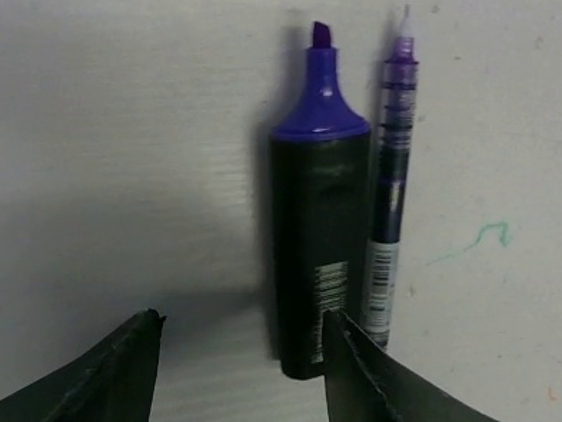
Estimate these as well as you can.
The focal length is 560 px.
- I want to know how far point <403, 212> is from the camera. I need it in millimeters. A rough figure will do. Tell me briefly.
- 175 mm from the camera.
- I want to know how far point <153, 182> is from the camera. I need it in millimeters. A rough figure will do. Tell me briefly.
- 141 mm from the camera.
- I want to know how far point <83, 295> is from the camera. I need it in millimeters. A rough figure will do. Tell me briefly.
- 142 mm from the camera.
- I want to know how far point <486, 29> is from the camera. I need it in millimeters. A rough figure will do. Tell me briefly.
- 167 mm from the camera.
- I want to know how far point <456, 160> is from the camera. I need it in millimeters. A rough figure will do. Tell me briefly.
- 177 mm from the camera.
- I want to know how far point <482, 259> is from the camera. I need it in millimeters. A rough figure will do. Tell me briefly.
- 195 mm from the camera.
